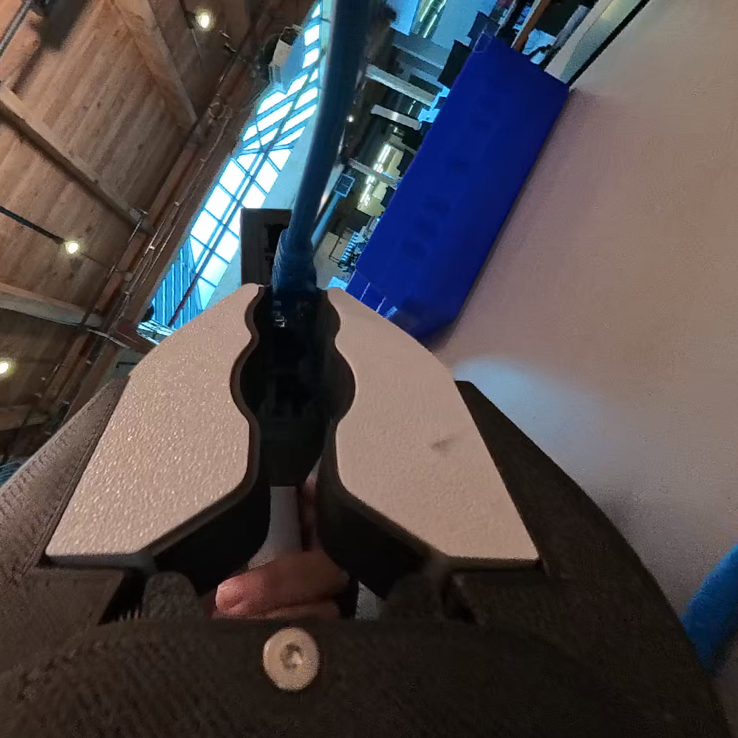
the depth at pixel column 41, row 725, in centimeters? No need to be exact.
4 centimeters.
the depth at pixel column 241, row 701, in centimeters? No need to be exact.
5 centimeters.
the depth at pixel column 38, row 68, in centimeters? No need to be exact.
280 centimeters.
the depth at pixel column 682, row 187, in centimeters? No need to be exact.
21 centimeters.
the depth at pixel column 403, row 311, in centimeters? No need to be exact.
44 centimeters.
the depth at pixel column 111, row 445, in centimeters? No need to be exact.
7 centimeters.
